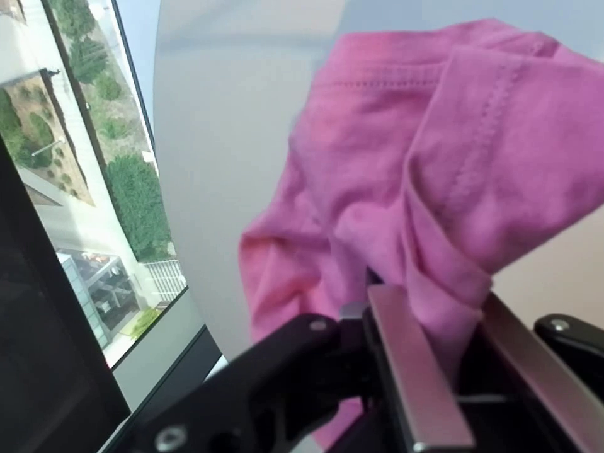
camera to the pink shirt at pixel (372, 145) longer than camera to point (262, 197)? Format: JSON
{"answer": false}

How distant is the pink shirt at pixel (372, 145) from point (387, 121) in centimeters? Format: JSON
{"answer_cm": 0.8}

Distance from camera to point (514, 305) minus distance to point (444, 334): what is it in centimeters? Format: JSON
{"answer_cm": 23.7}

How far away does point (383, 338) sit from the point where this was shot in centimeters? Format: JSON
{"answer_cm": 10.3}

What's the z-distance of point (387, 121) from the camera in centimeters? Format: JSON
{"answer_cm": 13.5}

